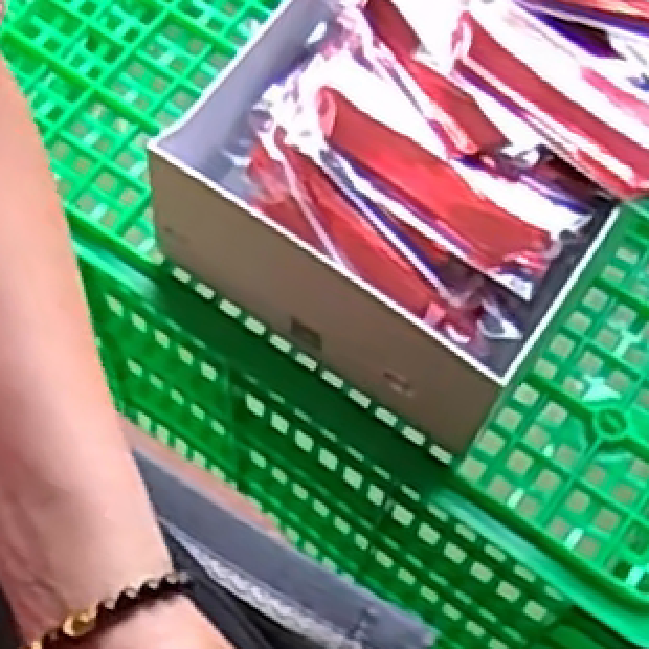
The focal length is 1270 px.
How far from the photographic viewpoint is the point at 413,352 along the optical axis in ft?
1.914

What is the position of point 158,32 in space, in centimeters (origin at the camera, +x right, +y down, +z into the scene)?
(-10.1, -17.6, 76.4)

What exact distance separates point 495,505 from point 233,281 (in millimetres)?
175

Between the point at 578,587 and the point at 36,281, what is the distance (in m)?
0.373

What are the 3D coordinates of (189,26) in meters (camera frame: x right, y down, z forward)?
(-0.082, -0.180, 0.766)

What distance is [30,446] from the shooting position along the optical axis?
34.9cm

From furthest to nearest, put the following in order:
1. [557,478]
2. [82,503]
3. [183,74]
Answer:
[183,74], [557,478], [82,503]

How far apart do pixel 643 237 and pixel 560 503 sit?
16.4cm

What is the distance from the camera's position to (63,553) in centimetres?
34.4

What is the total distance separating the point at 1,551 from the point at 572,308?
42.6 cm

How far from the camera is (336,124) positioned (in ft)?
2.048

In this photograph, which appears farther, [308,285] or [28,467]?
[308,285]

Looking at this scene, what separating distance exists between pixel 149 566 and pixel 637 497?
375mm

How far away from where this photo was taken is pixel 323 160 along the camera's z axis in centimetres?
62.8

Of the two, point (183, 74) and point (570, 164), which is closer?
point (570, 164)

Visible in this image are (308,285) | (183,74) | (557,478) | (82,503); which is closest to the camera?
(82,503)

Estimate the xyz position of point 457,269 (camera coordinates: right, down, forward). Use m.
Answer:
(0.062, -0.026, 0.607)

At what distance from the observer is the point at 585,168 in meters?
0.606

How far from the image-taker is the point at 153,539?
353mm

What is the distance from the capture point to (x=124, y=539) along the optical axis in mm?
347

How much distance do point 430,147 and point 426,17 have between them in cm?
6.9

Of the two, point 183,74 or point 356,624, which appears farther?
point 183,74

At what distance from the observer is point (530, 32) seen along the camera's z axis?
24.86 inches
